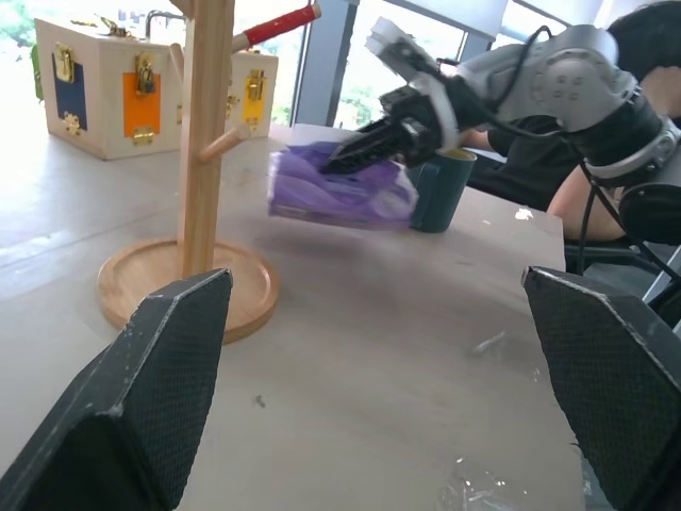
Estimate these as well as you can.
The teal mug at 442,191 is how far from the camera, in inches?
18.3 in.

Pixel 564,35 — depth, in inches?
12.7 in.

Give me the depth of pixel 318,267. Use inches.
14.6 in.

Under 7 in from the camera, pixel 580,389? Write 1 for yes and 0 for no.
1

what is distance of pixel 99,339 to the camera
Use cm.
24.4 cm.

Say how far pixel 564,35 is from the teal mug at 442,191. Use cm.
18.4 cm.

